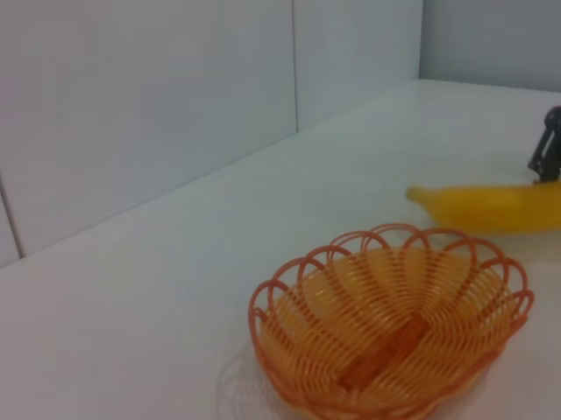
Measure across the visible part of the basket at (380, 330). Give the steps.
Actual size ≈ 16.7 cm
Edge pixels: (249, 322), (524, 322)
Apparent size = 524 − 249 = 275 px
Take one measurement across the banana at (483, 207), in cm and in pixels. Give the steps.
Actual size ≈ 3.5 cm
Edge pixels: (483, 187), (485, 233)
Apparent size = √((485 − 483)² + (233 − 187)²) = 46 px
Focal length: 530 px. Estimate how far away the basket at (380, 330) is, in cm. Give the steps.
Distance from the camera = focal length × actual size ÷ apparent size = 530 × 16.7 ÷ 275 = 32.2 cm
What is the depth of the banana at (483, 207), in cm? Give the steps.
Distance from the camera = focal length × actual size ÷ apparent size = 530 × 3.5 ÷ 46 = 40.3 cm
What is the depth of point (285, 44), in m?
0.610
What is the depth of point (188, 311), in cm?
37.6
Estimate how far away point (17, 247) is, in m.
0.440
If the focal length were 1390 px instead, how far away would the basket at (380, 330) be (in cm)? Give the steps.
Distance from the camera = focal length × actual size ÷ apparent size = 1390 × 16.7 ÷ 275 = 84.4 cm
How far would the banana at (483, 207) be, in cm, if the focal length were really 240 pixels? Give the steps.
Distance from the camera = focal length × actual size ÷ apparent size = 240 × 3.5 ÷ 46 = 18.3 cm
